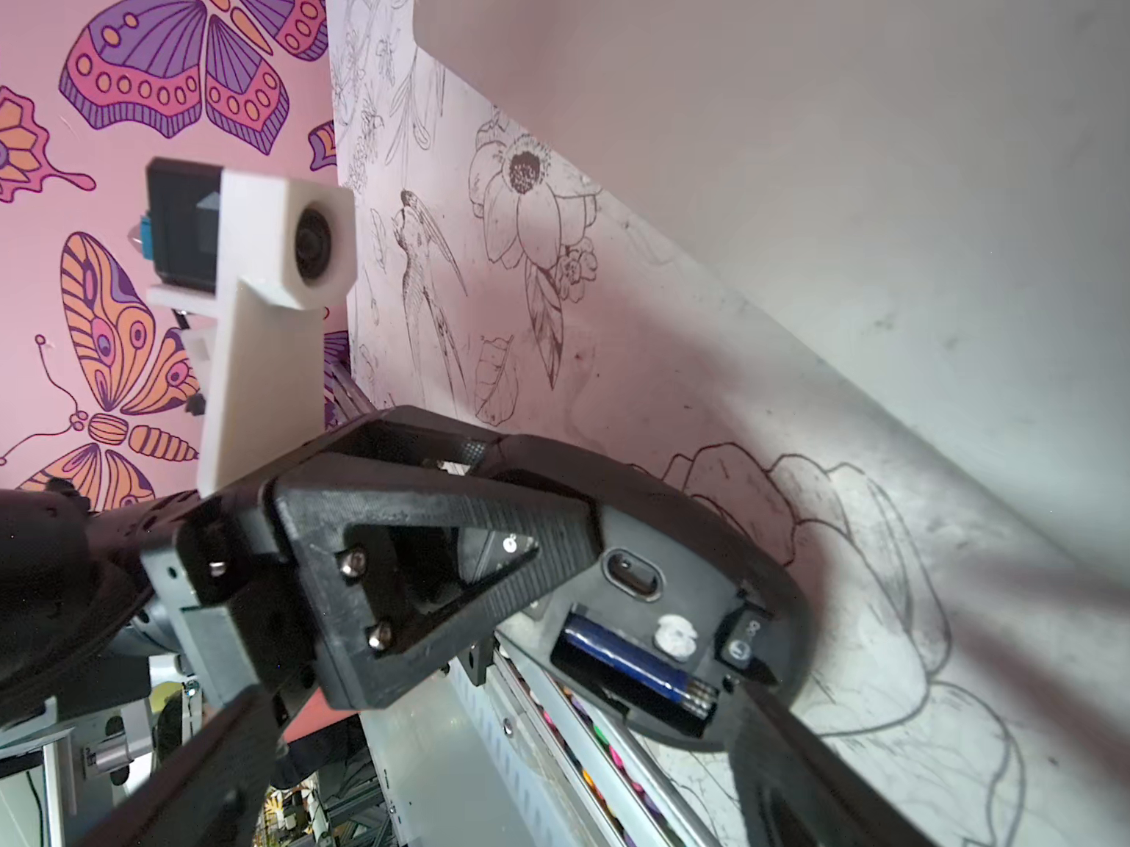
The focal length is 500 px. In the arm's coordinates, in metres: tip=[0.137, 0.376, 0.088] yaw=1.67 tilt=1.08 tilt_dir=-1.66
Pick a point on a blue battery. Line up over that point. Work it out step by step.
Blue battery: pixel (596, 640)
Where the gripper would land: (690, 628)
Error right in the image ≈ -0.018 m
Error up in the image ≈ -0.011 m
Image right, in the arm's axes = (cos(yaw), sin(yaw)) = (cos(1.67), sin(1.67)) = (-0.099, 0.995)
Image up, in the arm's axes = (-sin(yaw), cos(yaw)) = (-0.995, -0.099)
Move = error right × image right + error up × image up = -0.018 × (-0.099, 0.995) + (-0.011) × (-0.995, -0.099) = (0.013, -0.017) m
Goal = tip + move = (0.137, 0.376) + (0.013, -0.017) = (0.150, 0.359) m
Distance to move = √(0.013² + (-0.017)²) = 0.021 m
Lined up before the move (within 0.02 m)? 0.021 ≥ 0.02, so no
